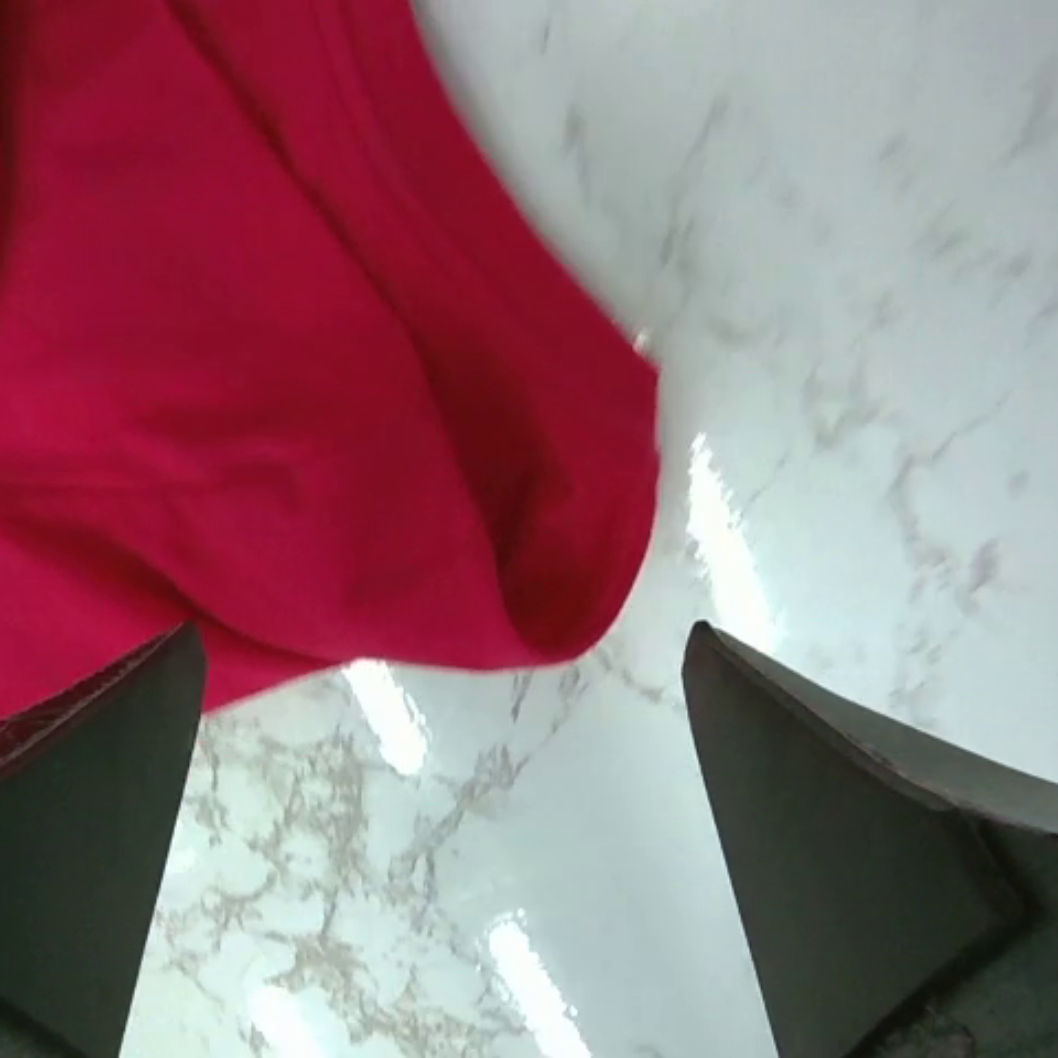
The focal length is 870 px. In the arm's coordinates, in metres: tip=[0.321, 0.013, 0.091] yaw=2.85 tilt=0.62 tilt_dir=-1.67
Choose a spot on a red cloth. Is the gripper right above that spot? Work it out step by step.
Red cloth: at (159, 318)
Going straight down, the gripper lands at: (478, 547)
Gap right in the image ≈ -0.081 m
Gap up in the image ≈ 0.054 m
Image right, in the arm's axes = (cos(yaw), sin(yaw)) = (cos(2.85), sin(2.85)) = (-0.958, 0.287)
Image up, in the arm's axes = (-sin(yaw), cos(yaw)) = (-0.287, -0.958)
Move = gap right × image right + gap up × image up = -0.081 × (-0.958, 0.287) + 0.054 × (-0.287, -0.958) = (0.062, -0.075) m
Target = tip + move = (0.321, 0.013) + (0.062, -0.075) = (0.383, -0.062) m
Distance to move = √(0.062² + (-0.075)²) = 0.097 m
Lined up (within 0.02 m)? 0.097 ≥ 0.02, so no
